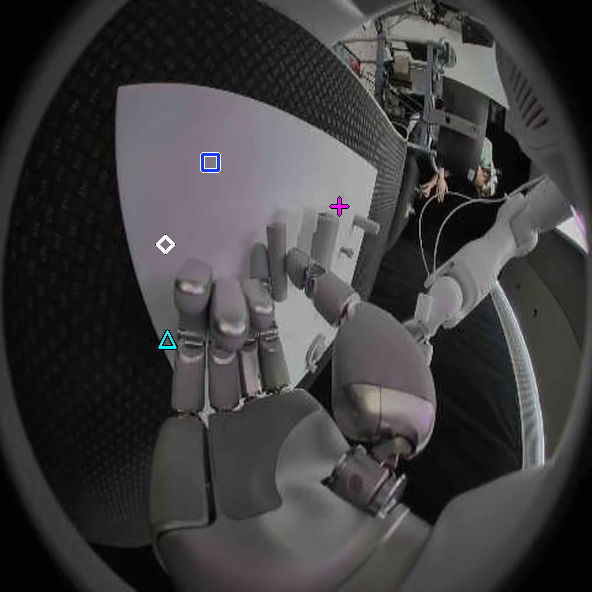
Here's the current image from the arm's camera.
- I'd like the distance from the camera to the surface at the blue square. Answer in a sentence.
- The camera's distance to the surface at the blue square comes out to 0.079 m.
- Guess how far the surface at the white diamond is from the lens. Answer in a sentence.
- The estimated depth of the surface at the white diamond from the camera is 0.078 m.
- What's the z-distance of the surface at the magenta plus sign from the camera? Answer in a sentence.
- In this image, the depth of the surface at the magenta plus sign is roughly 0.205 m.
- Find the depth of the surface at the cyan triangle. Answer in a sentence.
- The distance from the camera to the surface at the cyan triangle is 0.096 m.
